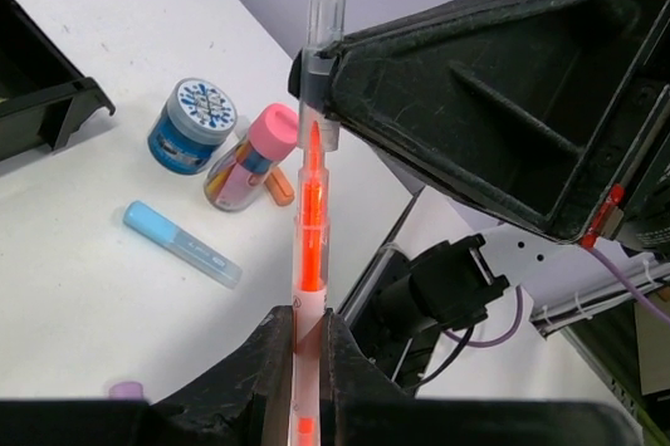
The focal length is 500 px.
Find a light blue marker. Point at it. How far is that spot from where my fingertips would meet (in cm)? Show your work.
Where the fingertips would meet: at (306, 322), depth ≈ 14.9 cm
Light blue marker: at (141, 217), depth ≈ 42.6 cm
Forward = object depth - fingertip depth = 42.6 - 14.9 = 27.7 cm
Right of the fingertips ≈ -15.4 cm
Down from the fingertips ≈ -5.9 cm
Straight-line distance = √(forward² + right² + down²) = √(27.7² + (-15.4)² + (-5.9)²) = 32.2 cm
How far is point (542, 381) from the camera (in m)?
0.756
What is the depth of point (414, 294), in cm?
52.5
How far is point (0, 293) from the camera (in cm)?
34.6
